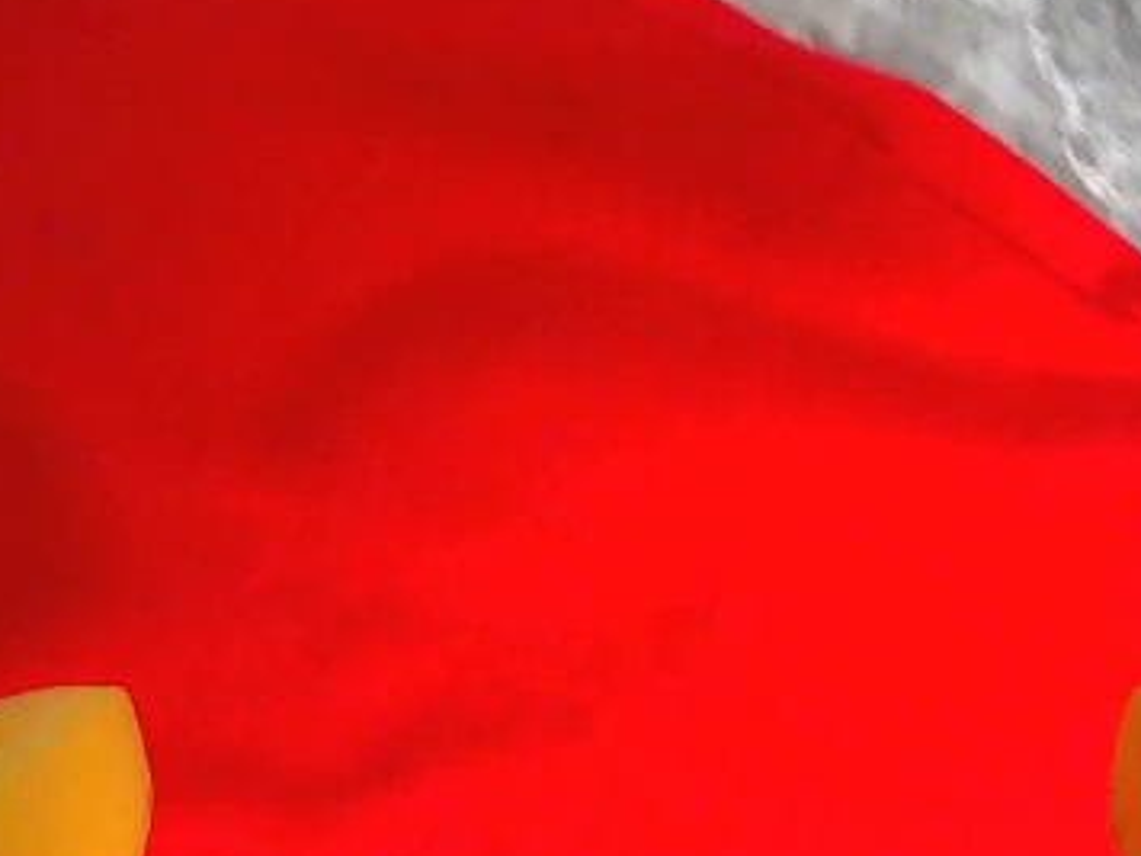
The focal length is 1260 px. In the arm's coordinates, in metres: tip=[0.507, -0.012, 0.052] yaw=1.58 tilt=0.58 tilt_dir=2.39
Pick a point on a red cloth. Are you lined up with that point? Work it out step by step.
Red cloth: pixel (626, 501)
Where the gripper would land: (495, 639)
Gap right in the image ≈ 0.013 m
Gap up in the image ≈ 0.013 m
Image right, in the arm's axes = (cos(yaw), sin(yaw)) = (cos(1.58), sin(1.58)) = (-0.009, 1.000)
Image up, in the arm's axes = (-sin(yaw), cos(yaw)) = (-1.000, -0.009)
Move = gap right × image right + gap up × image up = 0.013 × (-0.009, 1.000) + 0.013 × (-1.000, -0.009) = (-0.013, 0.013) m
New position = tip + move = (0.507, -0.012) + (-0.013, 0.013) = (0.494, 0.001) m
Distance to move = √((-0.013)² + 0.013²) = 0.018 m
Lined up (within 0.02 m)? 0.018 < 0.02, so yes
